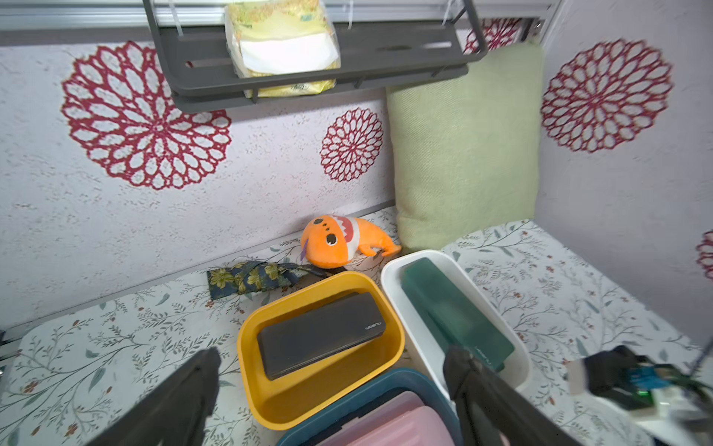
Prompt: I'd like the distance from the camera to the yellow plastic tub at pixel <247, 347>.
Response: 38 centimetres

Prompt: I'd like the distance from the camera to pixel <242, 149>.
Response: 46 centimetres

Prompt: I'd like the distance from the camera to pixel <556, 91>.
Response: 60 centimetres

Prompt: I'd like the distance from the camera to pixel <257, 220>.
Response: 56 centimetres

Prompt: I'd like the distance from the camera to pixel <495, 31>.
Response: 55 centimetres

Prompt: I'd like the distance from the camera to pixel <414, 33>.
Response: 41 centimetres

